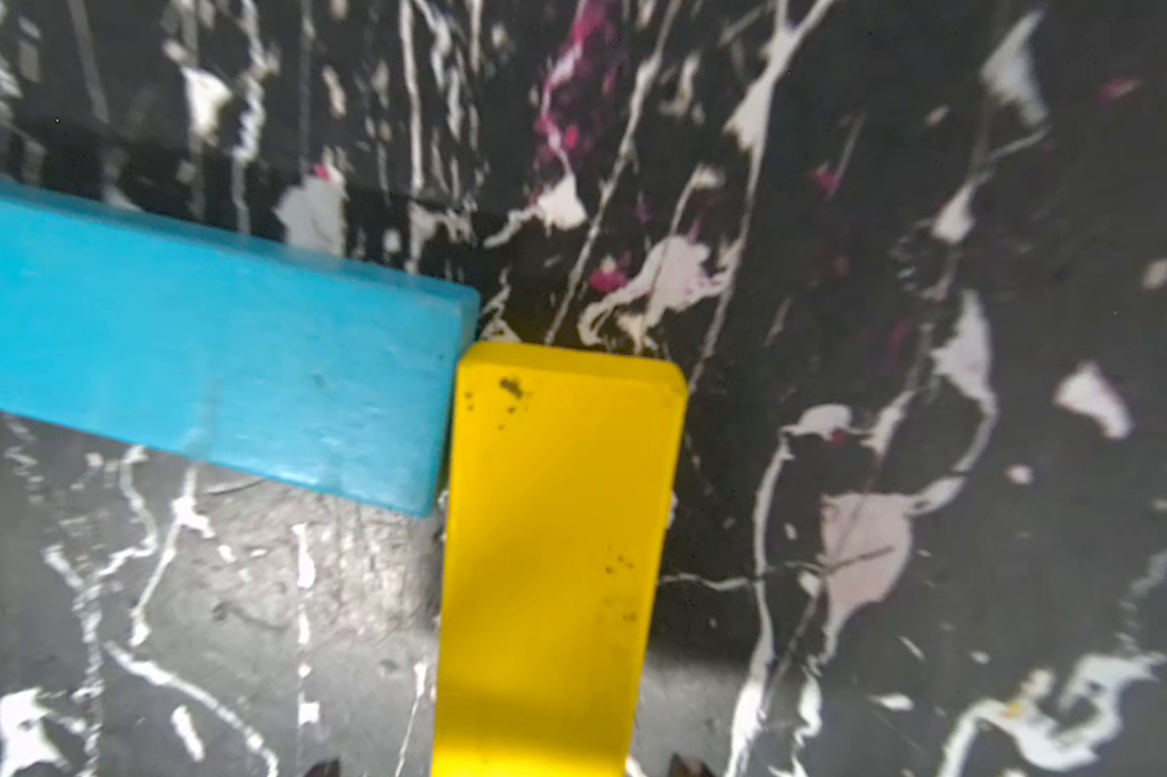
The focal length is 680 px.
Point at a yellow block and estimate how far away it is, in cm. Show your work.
Pixel: (564, 422)
Edges: (440, 630), (642, 657)
Apparent span = sqrt((642 - 440)**2 + (657 - 630)**2) = 204 px
Real span ~ 2.9 cm
Distance from the camera = focal length * real span / apparent span = 680 * 2.9 / 204 = 9.7 cm
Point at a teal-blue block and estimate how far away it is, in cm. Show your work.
Pixel: (186, 338)
Edges: (109, 436), (160, 217)
Apparent span = sqrt((160 - 109)**2 + (436 - 217)**2) = 225 px
Real span ~ 3.0 cm
Distance from the camera = focal length * real span / apparent span = 680 * 3.0 / 225 = 9.1 cm
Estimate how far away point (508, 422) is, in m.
0.090
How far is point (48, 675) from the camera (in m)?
0.132
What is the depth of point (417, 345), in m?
0.090
